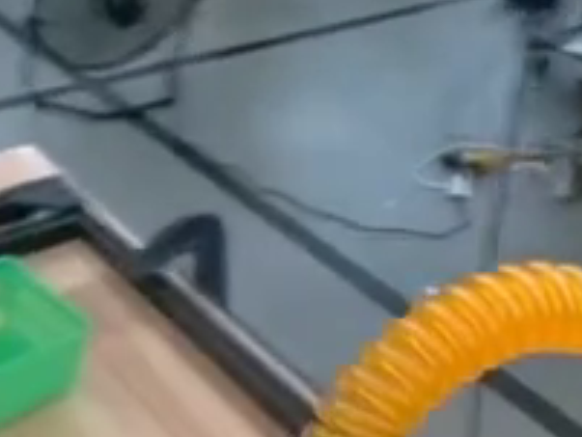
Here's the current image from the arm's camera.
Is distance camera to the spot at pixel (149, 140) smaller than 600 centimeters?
yes
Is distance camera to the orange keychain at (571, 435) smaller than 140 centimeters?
no
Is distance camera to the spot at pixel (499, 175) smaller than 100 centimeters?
no
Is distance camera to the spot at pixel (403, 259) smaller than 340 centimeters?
yes
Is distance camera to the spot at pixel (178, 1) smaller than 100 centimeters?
no
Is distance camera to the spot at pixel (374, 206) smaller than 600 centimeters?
yes
